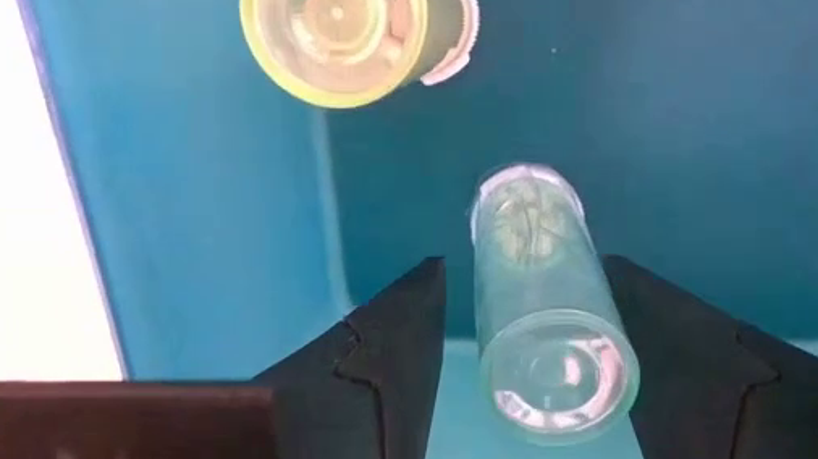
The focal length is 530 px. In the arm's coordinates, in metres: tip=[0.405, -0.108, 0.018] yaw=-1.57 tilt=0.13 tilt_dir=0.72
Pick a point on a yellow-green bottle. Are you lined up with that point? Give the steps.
Yellow-green bottle: pixel (343, 4)
Going straight down, the gripper lands at: (525, 274)
Error right in the picture ≈ -0.022 m
Error up in the picture ≈ 0.051 m
Picture right, in the arm's axes = (cos(yaw), sin(yaw)) = (cos(-1.57), sin(-1.57)) = (0.001, -1.000)
Picture up, in the arm's axes = (-sin(yaw), cos(yaw)) = (1.000, 0.001)
Move = error right × picture right + error up × picture up = -0.022 × (0.001, -1.000) + 0.051 × (1.000, 0.001) = (0.051, 0.022) m
Target = tip + move = (0.405, -0.108) + (0.051, 0.022) = (0.456, -0.086) m
Distance to move = √(0.051² + 0.022²) = 0.056 m
Lined up (within 0.02 m)? 0.056 ≥ 0.02, so no
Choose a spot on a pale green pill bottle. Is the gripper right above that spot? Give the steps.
Pale green pill bottle: pixel (545, 303)
Going straight down, the gripper lands at: (525, 274)
Error right in the picture ≈ 0.003 m
Error up in the picture ≈ 0.010 m (measured in the arm's xy plane; from this camera angle, the point appears below the landing spot)
Picture right, in the arm's axes = (cos(yaw), sin(yaw)) = (cos(-1.57), sin(-1.57)) = (0.001, -1.000)
Picture up, in the arm's axes = (-sin(yaw), cos(yaw)) = (1.000, 0.001)
Move = error right × picture right + error up × picture up = 0.003 × (0.001, -1.000) + 0.010 × (1.000, 0.001) = (0.010, -0.003) m
Target = tip + move = (0.405, -0.108) + (0.010, -0.003) = (0.415, -0.111) m
Distance to move = √(0.010² + (-0.003)²) = 0.010 m
Lined up (within 0.02 m)? 0.010 < 0.02, so yes
